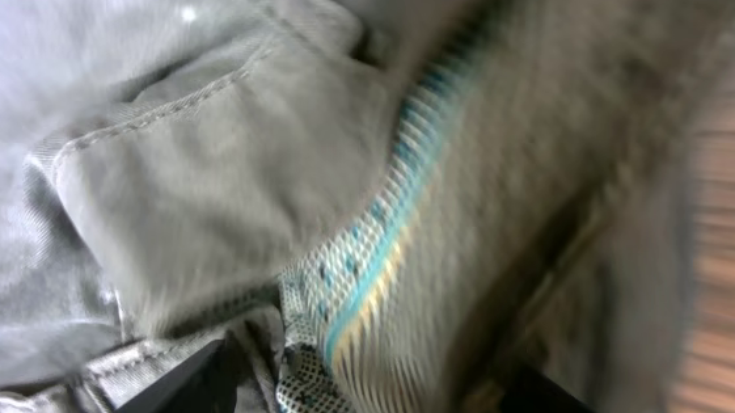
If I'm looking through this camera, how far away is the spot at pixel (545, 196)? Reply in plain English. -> That's 8.9 cm.
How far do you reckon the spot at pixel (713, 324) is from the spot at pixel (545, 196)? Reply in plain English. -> Best guess: 4.7 cm.
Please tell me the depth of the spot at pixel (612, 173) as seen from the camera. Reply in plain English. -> About 8.9 cm.
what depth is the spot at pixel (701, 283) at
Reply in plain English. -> Estimated at 9.2 cm.
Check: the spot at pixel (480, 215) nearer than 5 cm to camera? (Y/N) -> N
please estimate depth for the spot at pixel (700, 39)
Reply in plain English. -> The depth is 8.1 cm.
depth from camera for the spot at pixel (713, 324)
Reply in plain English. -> 9.3 cm or so.
